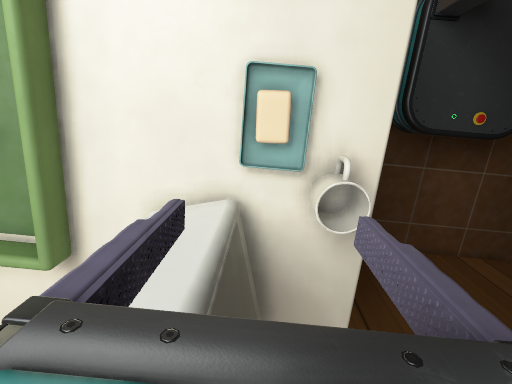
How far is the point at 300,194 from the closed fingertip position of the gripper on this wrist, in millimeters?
338

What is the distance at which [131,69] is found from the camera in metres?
0.485

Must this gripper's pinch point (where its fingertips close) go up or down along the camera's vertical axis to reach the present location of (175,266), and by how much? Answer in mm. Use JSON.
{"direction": "down", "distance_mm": 58}

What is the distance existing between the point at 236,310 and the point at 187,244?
0.105 meters

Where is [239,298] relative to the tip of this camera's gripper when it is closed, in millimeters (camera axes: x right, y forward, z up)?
(-34, 176, -125)

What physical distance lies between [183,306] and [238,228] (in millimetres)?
243

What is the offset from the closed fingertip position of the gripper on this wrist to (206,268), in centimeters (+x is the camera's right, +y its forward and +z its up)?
(-6.3, 8.3, -5.8)

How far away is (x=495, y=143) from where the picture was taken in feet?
4.387

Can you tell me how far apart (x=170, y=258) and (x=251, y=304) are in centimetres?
21.8

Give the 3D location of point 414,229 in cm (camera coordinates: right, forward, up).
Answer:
(84.9, 147.0, -20.1)

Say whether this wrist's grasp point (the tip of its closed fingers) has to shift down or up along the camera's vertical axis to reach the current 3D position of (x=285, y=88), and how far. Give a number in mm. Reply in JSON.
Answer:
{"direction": "up", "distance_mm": 205}

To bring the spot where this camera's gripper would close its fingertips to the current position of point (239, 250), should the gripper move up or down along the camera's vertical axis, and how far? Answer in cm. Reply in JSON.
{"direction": "down", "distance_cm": 7.2}

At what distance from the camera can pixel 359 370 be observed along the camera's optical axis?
0.061m

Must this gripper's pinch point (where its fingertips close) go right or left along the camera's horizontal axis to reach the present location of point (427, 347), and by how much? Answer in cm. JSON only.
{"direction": "right", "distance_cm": 3.3}

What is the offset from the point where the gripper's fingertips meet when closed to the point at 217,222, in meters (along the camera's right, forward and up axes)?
(-0.068, 0.204, -0.022)

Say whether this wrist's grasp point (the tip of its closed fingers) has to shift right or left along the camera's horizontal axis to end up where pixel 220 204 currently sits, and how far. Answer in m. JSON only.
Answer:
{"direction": "left", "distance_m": 0.075}

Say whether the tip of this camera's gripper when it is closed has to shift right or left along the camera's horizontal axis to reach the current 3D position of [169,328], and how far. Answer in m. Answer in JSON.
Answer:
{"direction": "left", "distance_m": 0.032}

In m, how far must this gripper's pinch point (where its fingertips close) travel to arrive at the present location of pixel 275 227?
0.353

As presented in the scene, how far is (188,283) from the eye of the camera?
0.261 m

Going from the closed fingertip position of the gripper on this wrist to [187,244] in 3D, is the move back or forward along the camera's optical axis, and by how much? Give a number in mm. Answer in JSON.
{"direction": "forward", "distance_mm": 143}
